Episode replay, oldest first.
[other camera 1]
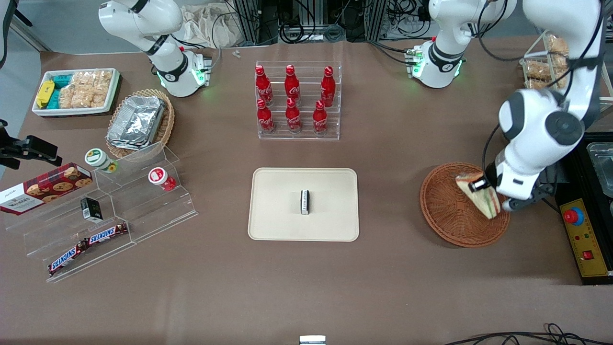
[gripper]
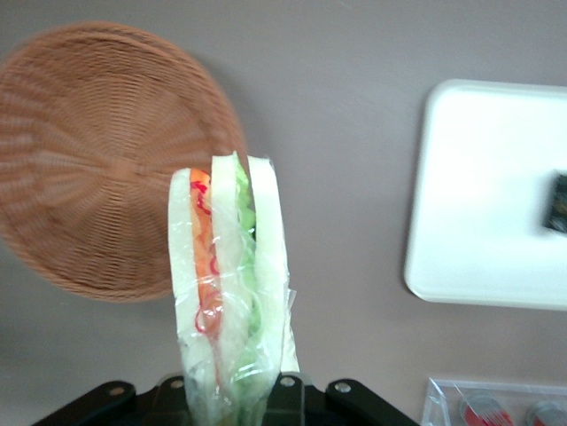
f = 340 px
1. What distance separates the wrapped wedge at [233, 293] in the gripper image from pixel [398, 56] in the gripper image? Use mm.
371 mm
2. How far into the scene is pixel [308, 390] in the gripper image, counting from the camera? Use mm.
114 mm
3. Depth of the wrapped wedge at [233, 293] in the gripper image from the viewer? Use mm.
125 mm
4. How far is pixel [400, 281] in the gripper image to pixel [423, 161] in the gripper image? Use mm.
154 mm
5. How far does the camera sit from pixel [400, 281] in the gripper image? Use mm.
441 mm
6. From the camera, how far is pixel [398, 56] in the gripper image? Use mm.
391 mm
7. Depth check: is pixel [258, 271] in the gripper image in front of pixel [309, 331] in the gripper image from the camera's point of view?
Yes
